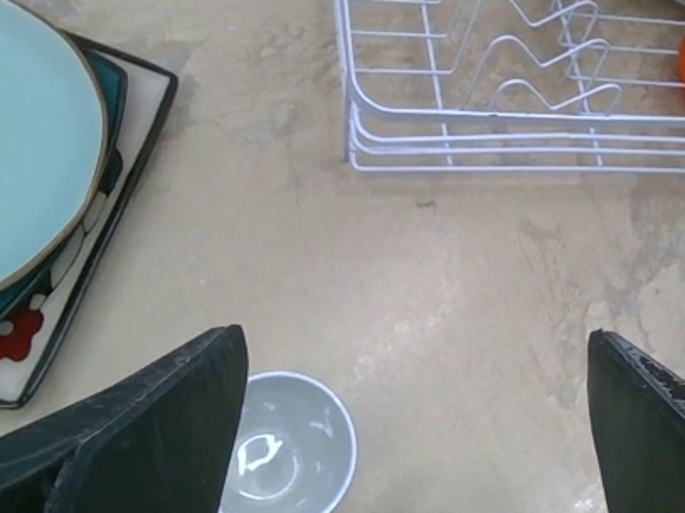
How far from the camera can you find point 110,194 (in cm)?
42.3

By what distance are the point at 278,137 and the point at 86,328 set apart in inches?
6.36

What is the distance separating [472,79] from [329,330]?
8.44 inches

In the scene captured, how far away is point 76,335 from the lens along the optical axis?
1.359 ft

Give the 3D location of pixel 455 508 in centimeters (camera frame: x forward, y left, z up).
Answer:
(41.0, -6.4, -14.2)

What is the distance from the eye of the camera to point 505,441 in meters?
0.428

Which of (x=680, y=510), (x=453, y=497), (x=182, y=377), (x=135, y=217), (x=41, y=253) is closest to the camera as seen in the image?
(x=680, y=510)

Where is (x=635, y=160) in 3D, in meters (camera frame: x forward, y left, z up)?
(0.515, -0.219, 0.071)

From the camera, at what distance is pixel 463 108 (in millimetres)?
507

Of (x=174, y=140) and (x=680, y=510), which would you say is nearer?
(x=680, y=510)

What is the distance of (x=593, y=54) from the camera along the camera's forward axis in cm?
54.2

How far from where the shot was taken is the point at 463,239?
0.471m

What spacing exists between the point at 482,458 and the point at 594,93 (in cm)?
28.4

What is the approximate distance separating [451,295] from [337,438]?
150 mm

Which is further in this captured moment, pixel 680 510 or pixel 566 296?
pixel 566 296

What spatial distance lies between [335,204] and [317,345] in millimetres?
92

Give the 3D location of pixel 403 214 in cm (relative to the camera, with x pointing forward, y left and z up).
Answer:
(47.0, -4.0, 2.7)

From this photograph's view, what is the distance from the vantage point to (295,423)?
35.1 cm

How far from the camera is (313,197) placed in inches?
18.30

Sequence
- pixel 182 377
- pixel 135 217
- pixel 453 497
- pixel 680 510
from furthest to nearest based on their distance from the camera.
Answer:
pixel 135 217, pixel 453 497, pixel 182 377, pixel 680 510

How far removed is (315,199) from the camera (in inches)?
18.29

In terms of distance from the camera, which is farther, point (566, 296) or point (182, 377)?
point (566, 296)

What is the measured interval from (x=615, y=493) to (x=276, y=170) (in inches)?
14.61
